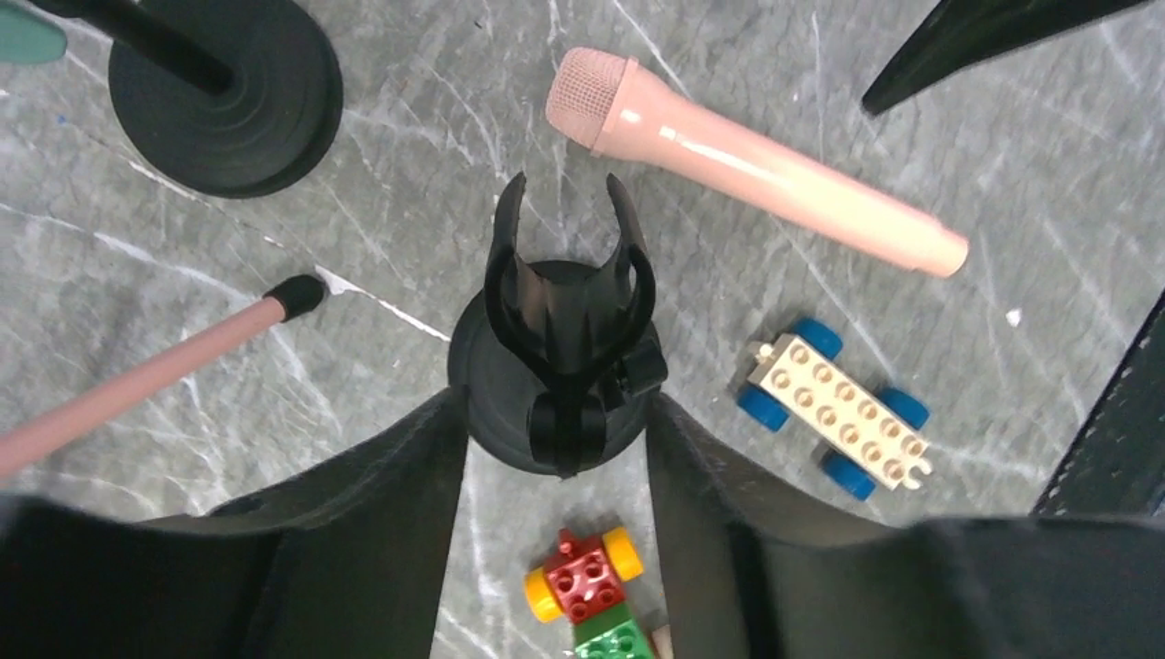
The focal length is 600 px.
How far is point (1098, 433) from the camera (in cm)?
35.1
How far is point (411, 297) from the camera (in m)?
0.32
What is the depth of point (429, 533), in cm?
10.7
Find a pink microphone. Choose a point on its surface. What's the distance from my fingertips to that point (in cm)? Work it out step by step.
Where the fingertips would meet: at (556, 403), depth ≈ 14.9 cm
Pink microphone: at (617, 110), depth ≈ 27.7 cm
Forward = object depth - fingertip depth = 27.7 - 14.9 = 12.8 cm
Right of the fingertips ≈ 2.3 cm
Down from the fingertips ≈ -12.2 cm
Distance = √(forward² + right² + down²) = √(12.8² + 2.3² + (-12.2)²) = 17.8 cm
